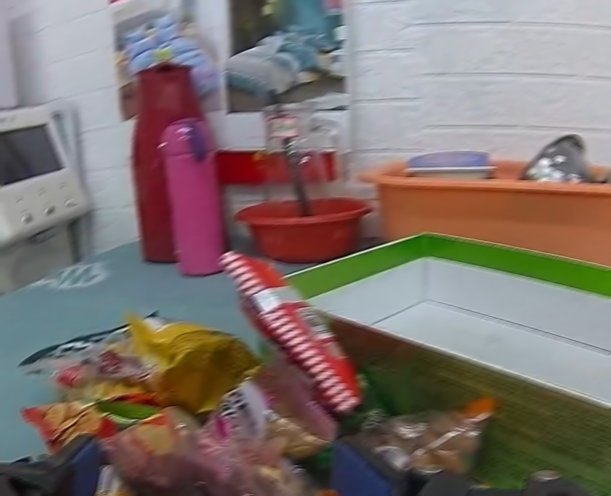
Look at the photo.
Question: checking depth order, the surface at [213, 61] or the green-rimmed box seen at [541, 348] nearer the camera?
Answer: green-rimmed box seen at [541, 348]

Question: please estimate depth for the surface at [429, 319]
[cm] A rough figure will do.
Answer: 47

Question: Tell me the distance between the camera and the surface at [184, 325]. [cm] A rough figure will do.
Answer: 31

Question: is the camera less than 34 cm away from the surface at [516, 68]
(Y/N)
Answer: N

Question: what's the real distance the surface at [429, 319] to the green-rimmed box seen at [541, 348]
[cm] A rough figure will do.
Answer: 11

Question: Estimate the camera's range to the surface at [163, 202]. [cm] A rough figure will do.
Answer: 74

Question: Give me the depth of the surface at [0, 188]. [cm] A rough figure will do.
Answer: 74

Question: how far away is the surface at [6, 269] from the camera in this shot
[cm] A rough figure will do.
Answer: 78

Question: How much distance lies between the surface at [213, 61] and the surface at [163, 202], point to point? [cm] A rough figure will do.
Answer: 24

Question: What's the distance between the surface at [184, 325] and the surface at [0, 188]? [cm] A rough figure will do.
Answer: 60

